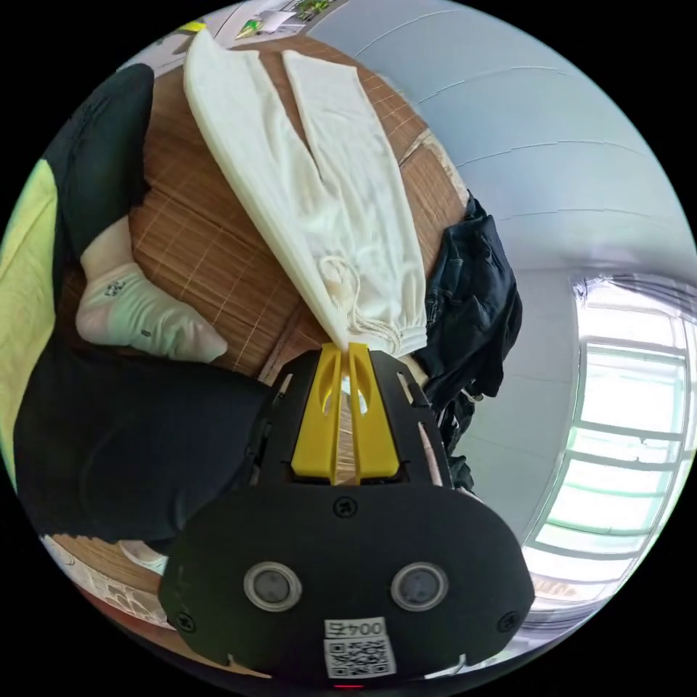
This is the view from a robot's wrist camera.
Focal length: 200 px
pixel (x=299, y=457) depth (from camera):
0.062m
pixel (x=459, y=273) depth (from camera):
0.507m
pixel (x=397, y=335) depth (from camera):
0.368m
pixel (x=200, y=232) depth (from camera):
0.192m
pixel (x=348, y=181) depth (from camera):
0.277m
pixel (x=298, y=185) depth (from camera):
0.243m
